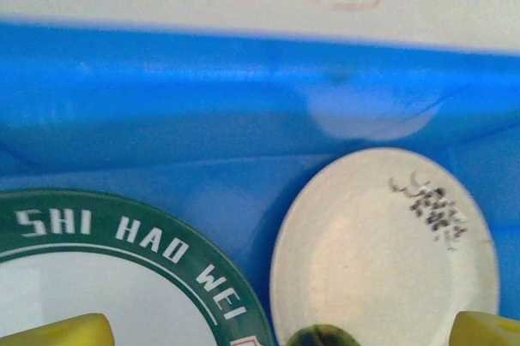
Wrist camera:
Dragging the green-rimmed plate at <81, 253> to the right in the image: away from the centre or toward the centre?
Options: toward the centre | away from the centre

toward the centre

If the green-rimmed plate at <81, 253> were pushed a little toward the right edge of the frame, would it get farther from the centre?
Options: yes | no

no

